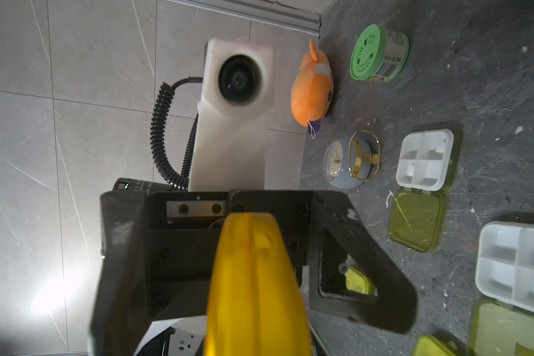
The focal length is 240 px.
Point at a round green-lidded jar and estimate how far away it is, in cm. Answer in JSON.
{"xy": [381, 46], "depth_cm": 33.3}
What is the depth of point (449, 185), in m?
0.281
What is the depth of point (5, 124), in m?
0.610
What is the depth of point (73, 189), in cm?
66.8
